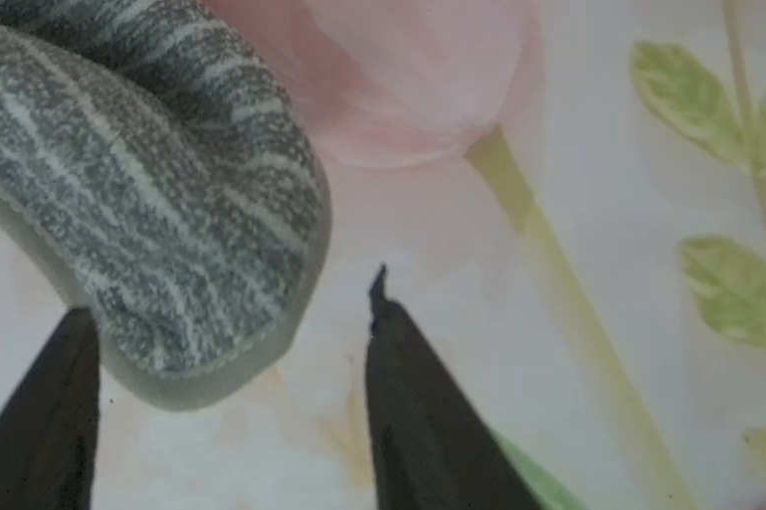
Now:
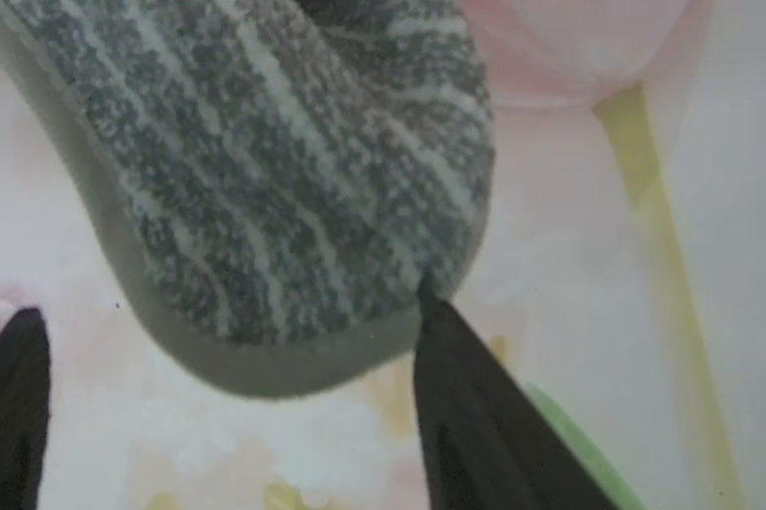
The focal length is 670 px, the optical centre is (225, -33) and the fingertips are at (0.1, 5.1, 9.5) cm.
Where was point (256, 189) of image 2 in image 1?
[159, 256]
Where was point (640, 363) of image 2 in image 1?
[563, 380]
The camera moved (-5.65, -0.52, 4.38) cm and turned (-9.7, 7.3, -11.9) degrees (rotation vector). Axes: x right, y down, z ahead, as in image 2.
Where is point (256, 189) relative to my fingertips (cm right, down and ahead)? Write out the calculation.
Same point in image 1: (159, 256)
Lens distortion: small
With the camera's turn undone = (159, 256) rotated by (9.7, -7.3, 11.9) degrees = (32, 108)
Disparity in x = 32 − 256 = -224 px
Pixels from centre = 32 − 225 = -193 px
Depth = (focal length × move right − pixels from centre × move ahead) / disparity = (670 × (-5.65) − (-193) × 4.38) / (-224) = (-3785.5 − (-845.34)) / (-224) = -2940.16 / (-224) = 13.1 cm
Right of the camera ≈ 0.6 cm
Down from the camera ≈ 4.1 cm
Offset = (right, down, depth) − fingertips = (0.6, 4.1, 13.1) − (0.1, 5.1, 9.5) = (0.5, -1.0, 3.6) cm
Between the fingers? no
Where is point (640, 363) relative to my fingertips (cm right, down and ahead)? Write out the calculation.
Same point in image 1: (563, 380)
Lens distortion: small
With the camera's turn undone = (563, 380) rotated by (9.7, -7.3, 11.9) degrees = (371, 267)
Disparity in x = 371 − 640 = -269 px
Pixels from centre = 371 − 225 = 146 px
Depth = (focal length × move right − pixels from centre × move ahead) / disparity = (670 × (-5.65) − 146 × 4.38) / (-269) = (-3785.5 − 639.48) / (-269) = -4424.98 / (-269) = 16.4 cm
Right of the camera ≈ 10.1 cm
Down from the camera ≈ 9.0 cm
Offset = (right, down, depth) − fingertips = (10.1, 9.0, 16.4) − (0.1, 5.1, 9.5) = (10.0, 3.9, 6.9) cm
Between the fingers? no
